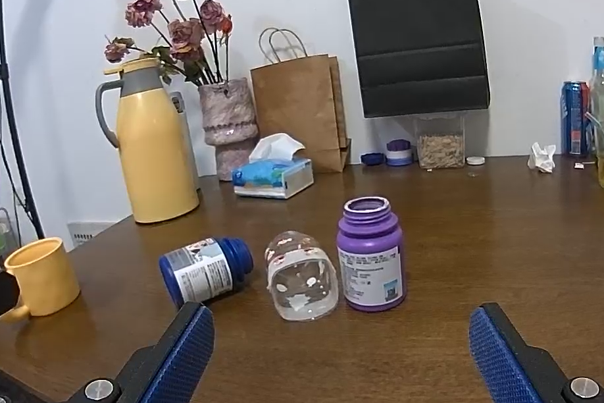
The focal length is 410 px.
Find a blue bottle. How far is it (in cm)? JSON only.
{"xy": [205, 268], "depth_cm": 40.2}
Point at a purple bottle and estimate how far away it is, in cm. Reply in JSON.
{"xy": [370, 254], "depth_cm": 35.7}
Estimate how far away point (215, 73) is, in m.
0.91
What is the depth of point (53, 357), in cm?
32.6
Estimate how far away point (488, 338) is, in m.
0.10
